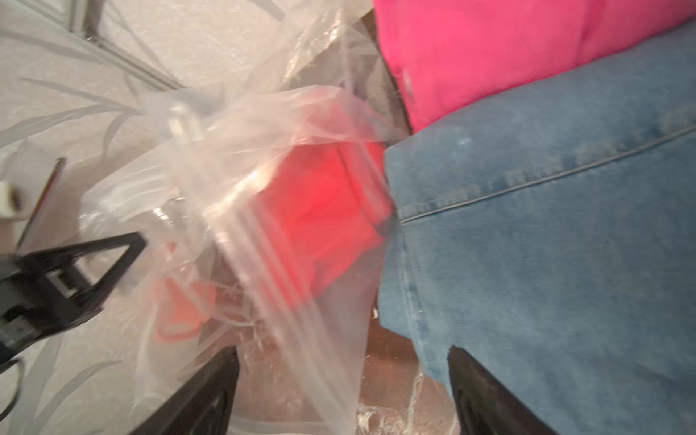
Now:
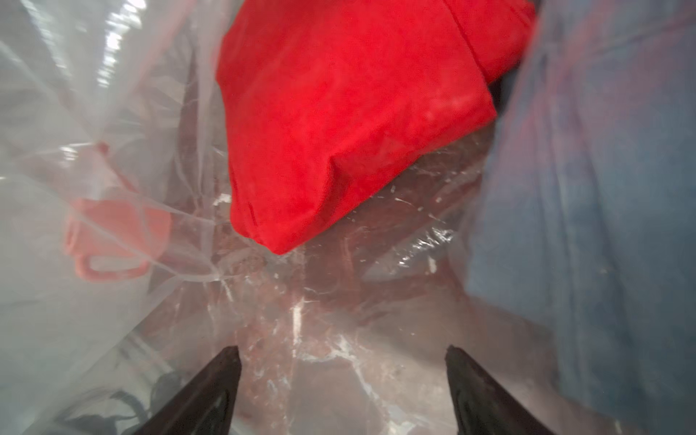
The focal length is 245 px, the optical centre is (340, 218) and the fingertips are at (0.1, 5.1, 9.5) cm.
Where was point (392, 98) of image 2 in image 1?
[339, 231]
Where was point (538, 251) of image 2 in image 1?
[400, 303]
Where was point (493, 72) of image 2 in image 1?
[376, 223]
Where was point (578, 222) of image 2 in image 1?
[411, 291]
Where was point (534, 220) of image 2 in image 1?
[397, 289]
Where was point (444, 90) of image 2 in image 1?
[358, 230]
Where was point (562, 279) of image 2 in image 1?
[408, 315]
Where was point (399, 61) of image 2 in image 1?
[340, 214]
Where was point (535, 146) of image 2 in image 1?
[395, 255]
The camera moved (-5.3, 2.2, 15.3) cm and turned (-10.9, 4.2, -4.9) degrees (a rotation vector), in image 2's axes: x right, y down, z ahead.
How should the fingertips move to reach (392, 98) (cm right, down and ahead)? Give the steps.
In image 1: (339, 231)
Lens distortion: small, but non-square pixels can throw off triangulation
Estimated depth ≈ 14.2 cm
Right of the camera ≈ 3.1 cm
Down from the camera ≈ -6.5 cm
Offset = (right, down, depth) - fingertips = (3.1, -6.5, 14.2) - (0.1, 5.1, 9.5) = (3.0, -11.6, 4.7) cm
Would closing now pinch that exact spot? no
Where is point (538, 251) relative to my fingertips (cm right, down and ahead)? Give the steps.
In image 1: (400, 303)
Lens distortion: small
Without the rotation = (400, 303) rotated by (10.9, -4.2, 4.9) degrees = (374, 256)
Shift in x = 374 - 538 = -164 px
Pixels from centre = 374 - 340 = 34 px
Depth = (focal length * move right - pixels from centre * move ahead) / shift = (245 * (-5.3) - 34 * 15.3) / (-164) = (-1298.5 - 520.2) / (-164) = -1818.7 / (-164) = 11.1 cm
Right of the camera = (x - centre x) * depth / focal length = (538 - 340) * 11.1 / 245 = 9.0 cm
Down from the camera = (y - centre y) * depth / focal length = (251 - 218) * 11.1 / 245 = 1.5 cm
Offset = (right, down, depth) - fingertips = (9.0, 1.5, 11.1) - (0.1, 5.1, 9.5) = (8.9, -3.6, 1.6) cm
Would closing now pinch that exact spot? no
